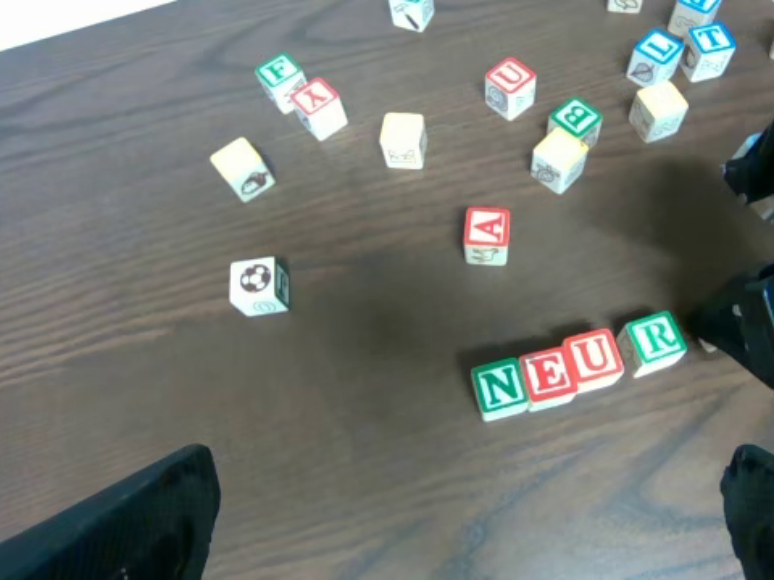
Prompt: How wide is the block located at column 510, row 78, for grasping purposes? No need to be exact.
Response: The block located at column 510, row 78 has a width of 42 mm.

